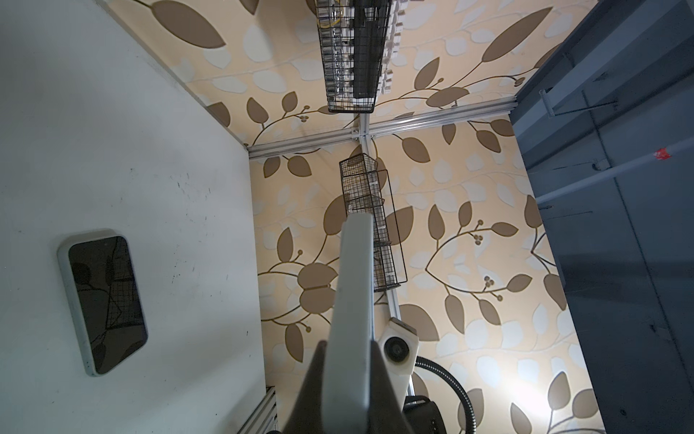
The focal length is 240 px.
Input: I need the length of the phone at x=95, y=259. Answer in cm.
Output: Approx. 15.4 centimeters.
